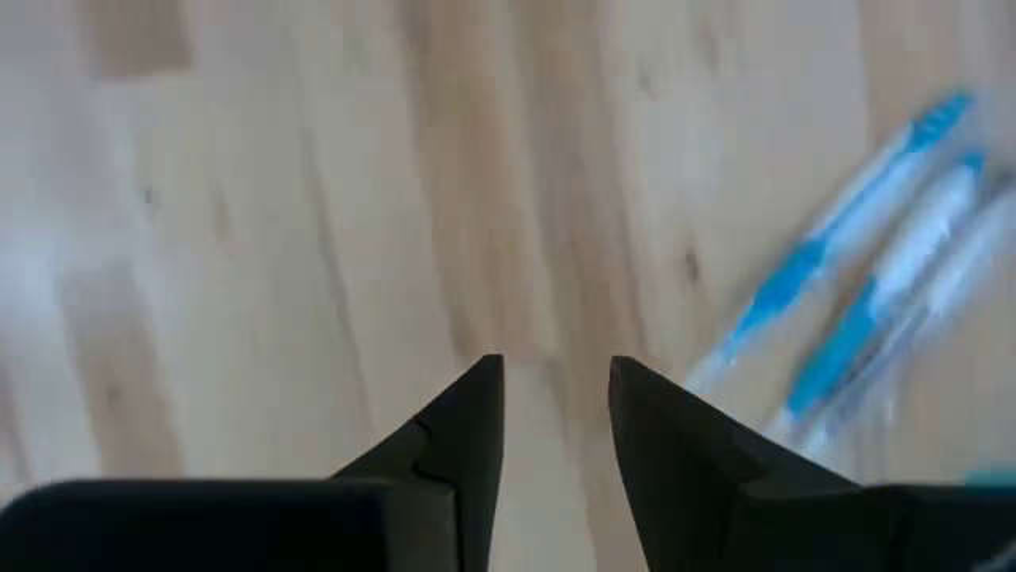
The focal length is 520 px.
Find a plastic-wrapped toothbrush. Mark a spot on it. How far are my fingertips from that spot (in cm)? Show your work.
Where the fingertips would meet: at (558, 374), depth: about 10.9 cm
Plastic-wrapped toothbrush: at (950, 199), depth: about 19.1 cm
Ahead = object depth - fingertip depth = 19.1 - 10.9 = 8.2 cm
Right of the fingertips: about 15.5 cm
Down from the fingertips: about -5.1 cm
Total distance = sqrt(ahead^2 + right^2 + down^2) = sqrt(8.2^2 + 15.5^2 + (-5.1)^2) = 18.3 cm
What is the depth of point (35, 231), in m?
0.23
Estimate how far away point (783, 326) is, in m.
0.20
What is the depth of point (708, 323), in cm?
20.7
